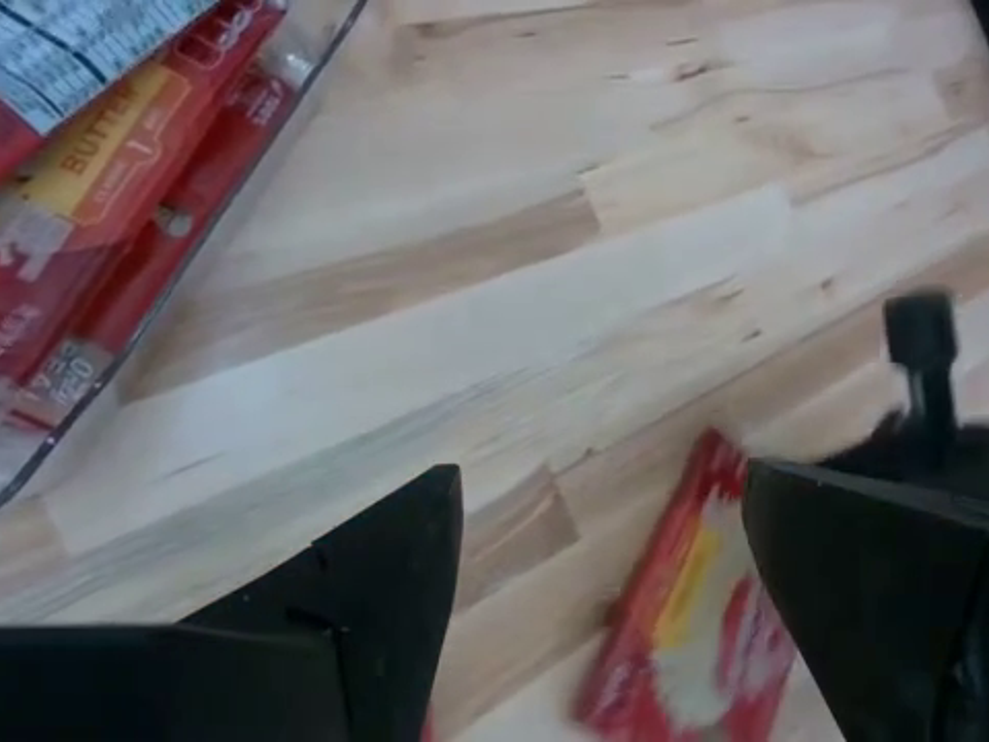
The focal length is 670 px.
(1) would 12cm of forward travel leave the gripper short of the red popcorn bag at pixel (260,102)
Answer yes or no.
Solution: yes
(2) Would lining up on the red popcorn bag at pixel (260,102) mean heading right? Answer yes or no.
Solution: no
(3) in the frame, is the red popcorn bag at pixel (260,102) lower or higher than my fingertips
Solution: higher
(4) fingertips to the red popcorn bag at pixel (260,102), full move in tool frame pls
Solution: 12.2cm to the left, 6.9cm up, 18.9cm forward
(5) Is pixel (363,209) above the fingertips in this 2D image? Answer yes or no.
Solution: yes
